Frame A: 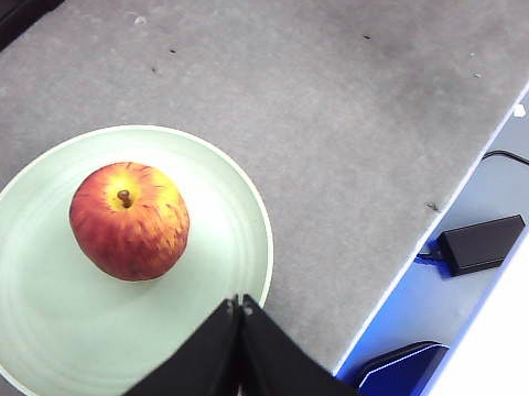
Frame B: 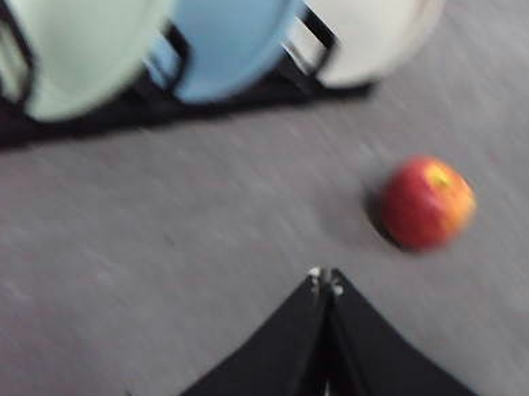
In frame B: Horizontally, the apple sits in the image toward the right.
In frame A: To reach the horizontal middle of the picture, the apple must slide right.
